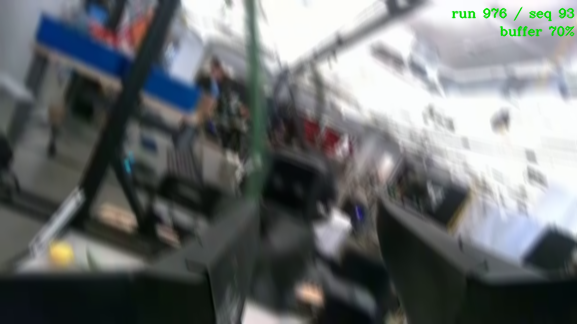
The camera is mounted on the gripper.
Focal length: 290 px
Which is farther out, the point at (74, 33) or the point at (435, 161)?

the point at (435, 161)

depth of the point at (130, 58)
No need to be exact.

~2.2 metres

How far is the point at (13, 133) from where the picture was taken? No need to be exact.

~2.1 metres

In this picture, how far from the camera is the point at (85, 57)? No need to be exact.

~2.1 metres

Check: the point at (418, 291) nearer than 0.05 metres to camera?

no

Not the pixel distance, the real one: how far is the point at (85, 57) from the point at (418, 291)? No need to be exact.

~2.6 metres

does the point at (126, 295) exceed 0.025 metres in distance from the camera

yes

